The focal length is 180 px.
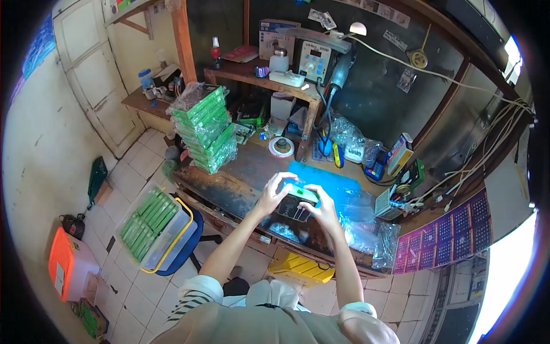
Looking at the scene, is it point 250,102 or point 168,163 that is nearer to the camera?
point 250,102

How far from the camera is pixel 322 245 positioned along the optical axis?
0.51 meters

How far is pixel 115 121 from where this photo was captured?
1.38 metres

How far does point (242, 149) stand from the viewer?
2.301 ft

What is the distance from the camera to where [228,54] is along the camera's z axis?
0.55 metres

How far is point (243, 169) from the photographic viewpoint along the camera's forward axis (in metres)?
0.65

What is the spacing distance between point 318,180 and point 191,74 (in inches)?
22.85

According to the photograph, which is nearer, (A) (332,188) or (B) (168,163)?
(A) (332,188)

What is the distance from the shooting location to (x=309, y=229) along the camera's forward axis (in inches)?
21.29

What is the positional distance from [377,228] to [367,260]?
0.411 feet

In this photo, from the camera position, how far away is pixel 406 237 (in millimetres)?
444

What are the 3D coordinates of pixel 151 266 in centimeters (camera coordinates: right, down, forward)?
(-50.0, 41.7, 50.8)

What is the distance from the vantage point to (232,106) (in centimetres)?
80.2

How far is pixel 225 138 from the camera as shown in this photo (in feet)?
2.07

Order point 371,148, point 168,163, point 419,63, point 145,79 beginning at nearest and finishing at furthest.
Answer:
point 419,63 → point 371,148 → point 145,79 → point 168,163

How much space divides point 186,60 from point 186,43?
0.181 ft

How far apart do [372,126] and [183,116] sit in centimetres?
78.9

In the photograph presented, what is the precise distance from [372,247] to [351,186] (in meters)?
0.25

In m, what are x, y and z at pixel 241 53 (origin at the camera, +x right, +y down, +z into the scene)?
(-0.121, -0.430, 0.565)

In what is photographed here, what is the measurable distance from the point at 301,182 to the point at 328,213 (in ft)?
0.78

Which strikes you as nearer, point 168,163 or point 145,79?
point 145,79

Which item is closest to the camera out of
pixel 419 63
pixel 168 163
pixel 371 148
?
pixel 419 63

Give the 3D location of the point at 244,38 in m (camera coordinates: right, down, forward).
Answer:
(-0.125, -0.556, 0.618)
